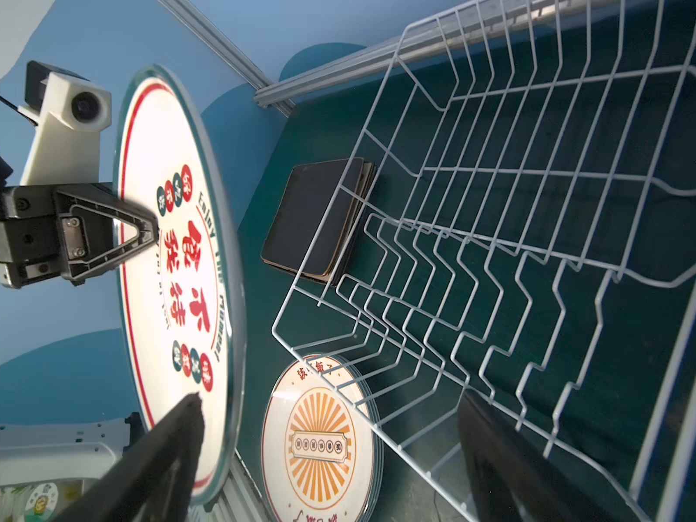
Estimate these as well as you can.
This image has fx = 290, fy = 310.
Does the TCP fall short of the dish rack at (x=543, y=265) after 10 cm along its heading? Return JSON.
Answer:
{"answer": true}
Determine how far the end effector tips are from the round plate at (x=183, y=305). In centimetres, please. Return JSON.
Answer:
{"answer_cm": 12.5}
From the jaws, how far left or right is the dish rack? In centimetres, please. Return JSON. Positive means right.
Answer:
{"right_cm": 22.2}
